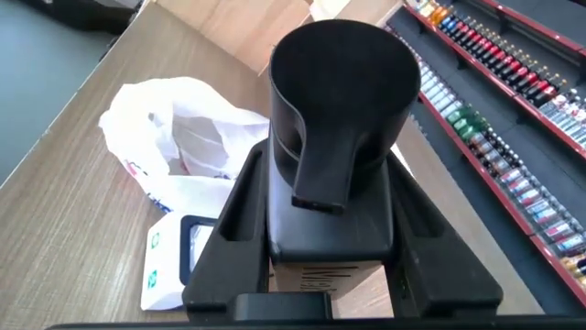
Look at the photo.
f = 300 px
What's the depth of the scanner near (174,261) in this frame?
307 mm
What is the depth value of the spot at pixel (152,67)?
576 mm
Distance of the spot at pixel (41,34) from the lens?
1363 mm
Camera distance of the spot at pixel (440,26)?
2533 mm
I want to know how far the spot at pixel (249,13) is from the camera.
789 mm
